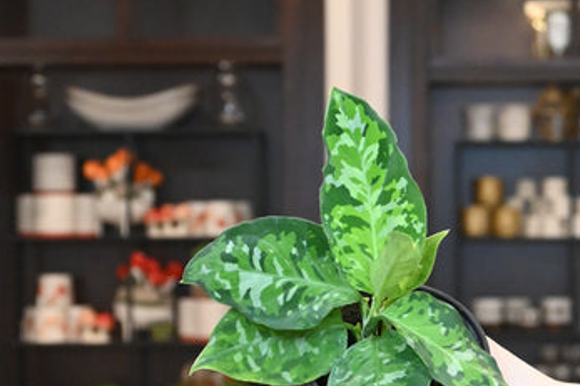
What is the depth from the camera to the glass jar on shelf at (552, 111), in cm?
662.5
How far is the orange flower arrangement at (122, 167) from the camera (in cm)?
633.2
